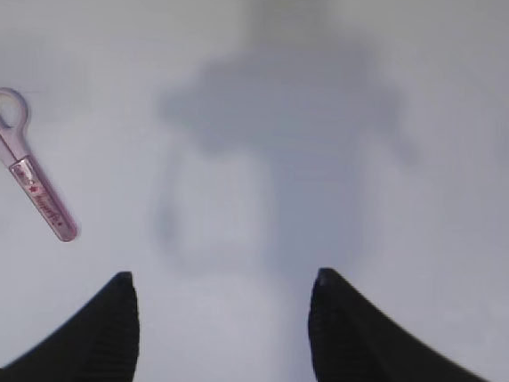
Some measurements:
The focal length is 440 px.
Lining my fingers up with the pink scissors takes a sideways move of 15cm to the left.
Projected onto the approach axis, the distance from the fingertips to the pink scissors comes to 21cm.
